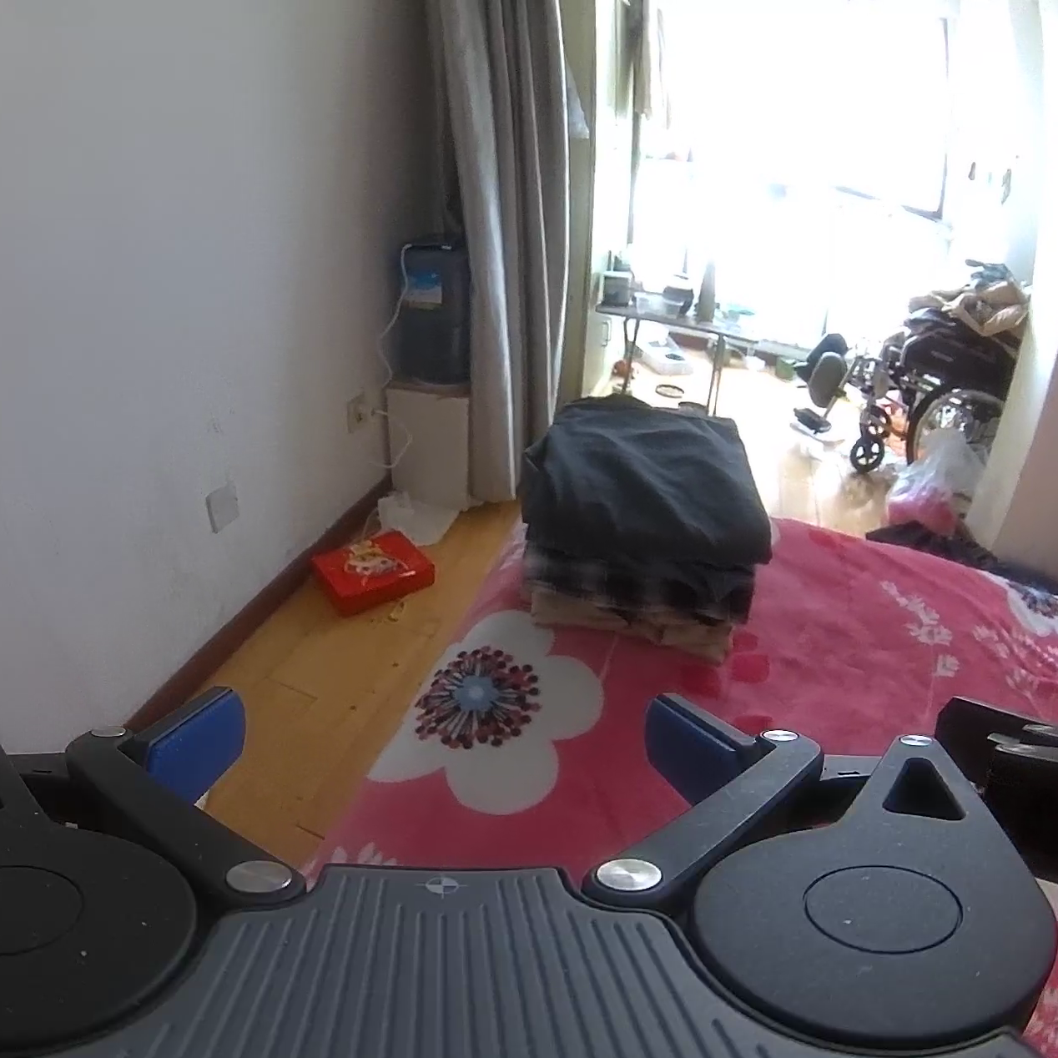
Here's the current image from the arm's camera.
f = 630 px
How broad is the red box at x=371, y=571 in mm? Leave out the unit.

262

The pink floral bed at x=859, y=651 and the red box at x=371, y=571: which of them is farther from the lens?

red box

